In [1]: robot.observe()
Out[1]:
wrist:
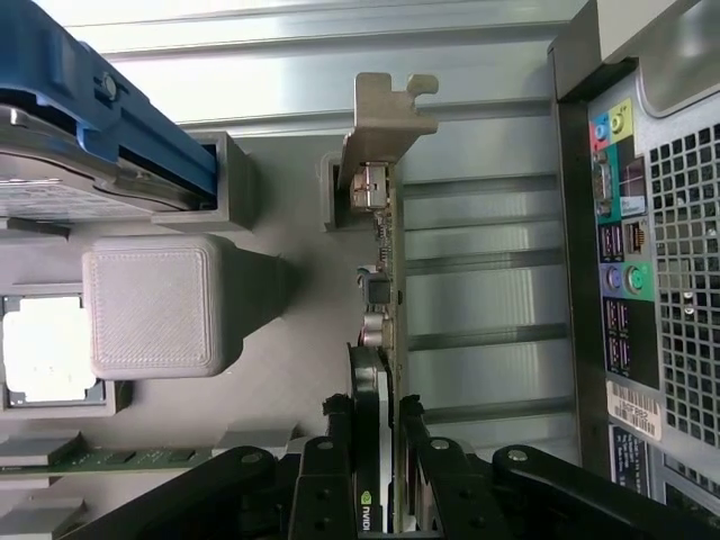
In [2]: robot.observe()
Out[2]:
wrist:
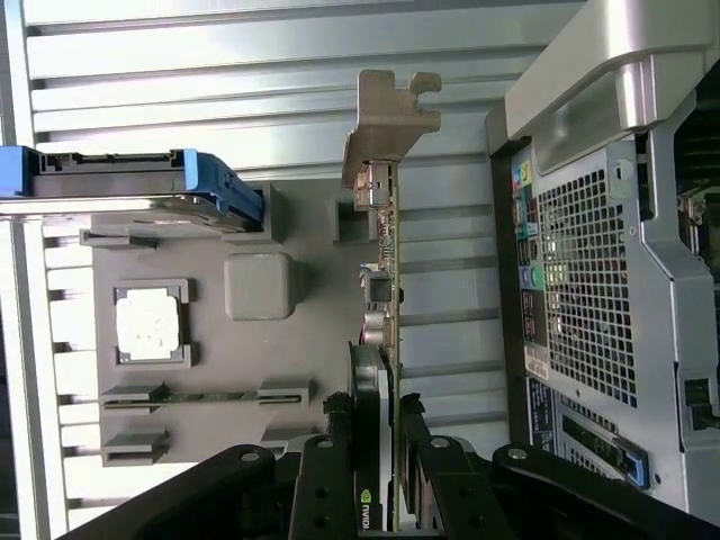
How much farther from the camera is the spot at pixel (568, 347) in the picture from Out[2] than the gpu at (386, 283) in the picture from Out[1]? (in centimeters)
10.5 cm.

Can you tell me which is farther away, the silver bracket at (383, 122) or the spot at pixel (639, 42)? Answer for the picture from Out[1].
The spot at pixel (639, 42).

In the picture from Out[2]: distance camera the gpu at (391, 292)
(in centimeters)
Approx. 15.3 cm.

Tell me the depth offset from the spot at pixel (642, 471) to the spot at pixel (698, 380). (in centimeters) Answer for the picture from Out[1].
Approx. -5.7 cm.

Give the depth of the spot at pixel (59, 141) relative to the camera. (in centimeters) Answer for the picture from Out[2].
Approx. 33.8 cm.

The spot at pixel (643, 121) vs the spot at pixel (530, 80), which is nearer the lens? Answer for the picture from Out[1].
The spot at pixel (643, 121).

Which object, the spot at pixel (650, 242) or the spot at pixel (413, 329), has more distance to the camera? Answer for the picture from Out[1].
The spot at pixel (413, 329).

